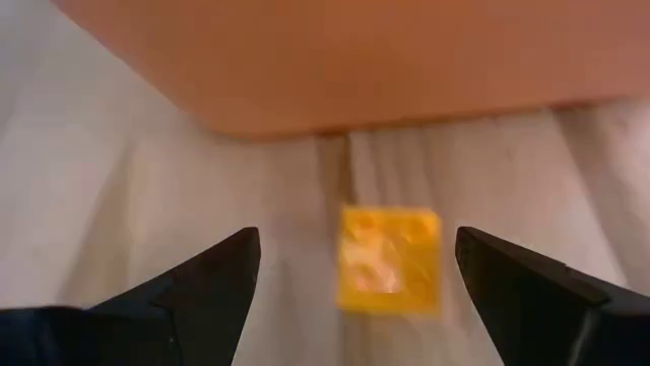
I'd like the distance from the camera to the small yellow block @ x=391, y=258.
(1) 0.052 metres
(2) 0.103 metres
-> (2)
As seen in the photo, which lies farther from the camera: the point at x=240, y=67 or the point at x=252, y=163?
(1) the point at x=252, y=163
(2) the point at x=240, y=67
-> (1)
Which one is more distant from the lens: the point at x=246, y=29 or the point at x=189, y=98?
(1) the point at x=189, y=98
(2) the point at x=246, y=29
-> (1)
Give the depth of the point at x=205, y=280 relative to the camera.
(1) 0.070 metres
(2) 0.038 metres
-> (1)
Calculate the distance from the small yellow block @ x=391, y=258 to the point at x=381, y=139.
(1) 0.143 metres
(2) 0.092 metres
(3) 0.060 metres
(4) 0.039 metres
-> (3)
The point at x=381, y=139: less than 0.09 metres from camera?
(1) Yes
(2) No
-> (2)
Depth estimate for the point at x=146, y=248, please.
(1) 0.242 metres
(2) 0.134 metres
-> (2)
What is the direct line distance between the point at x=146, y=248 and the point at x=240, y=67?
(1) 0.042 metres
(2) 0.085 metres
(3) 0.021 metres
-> (2)
